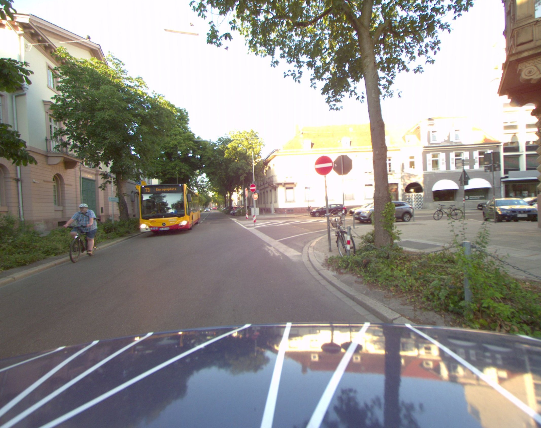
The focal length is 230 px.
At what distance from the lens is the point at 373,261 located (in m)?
4.16

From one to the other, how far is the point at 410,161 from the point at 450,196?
765 centimetres

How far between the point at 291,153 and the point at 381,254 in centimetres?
2768

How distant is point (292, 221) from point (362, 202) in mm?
14750

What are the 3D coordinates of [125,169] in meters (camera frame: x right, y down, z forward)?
(-9.10, -2.84, 15.55)

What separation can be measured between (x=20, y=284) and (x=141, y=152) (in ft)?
46.6

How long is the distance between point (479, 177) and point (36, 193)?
44.2 meters

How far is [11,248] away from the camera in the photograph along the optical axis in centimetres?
819

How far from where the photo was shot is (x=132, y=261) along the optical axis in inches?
310

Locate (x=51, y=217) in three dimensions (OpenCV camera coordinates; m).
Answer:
(-15.24, 0.24, 17.66)

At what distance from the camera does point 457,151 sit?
28.1 m

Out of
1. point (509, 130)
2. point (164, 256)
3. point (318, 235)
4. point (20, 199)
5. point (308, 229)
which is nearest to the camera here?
point (164, 256)

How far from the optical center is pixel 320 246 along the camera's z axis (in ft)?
27.2

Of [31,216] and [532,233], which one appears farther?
[31,216]

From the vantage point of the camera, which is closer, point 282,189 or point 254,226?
point 254,226

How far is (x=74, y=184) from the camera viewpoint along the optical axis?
67.4ft

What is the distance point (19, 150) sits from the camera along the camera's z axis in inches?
255

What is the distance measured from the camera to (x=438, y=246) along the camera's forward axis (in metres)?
6.50

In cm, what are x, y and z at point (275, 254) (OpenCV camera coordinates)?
(20, 131, 752)

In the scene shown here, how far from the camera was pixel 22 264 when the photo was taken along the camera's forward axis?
721cm

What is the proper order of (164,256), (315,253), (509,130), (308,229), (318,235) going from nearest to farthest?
(315,253) < (164,256) < (318,235) < (308,229) < (509,130)

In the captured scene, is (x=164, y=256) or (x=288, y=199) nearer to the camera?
(x=164, y=256)

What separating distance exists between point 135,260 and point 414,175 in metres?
32.5
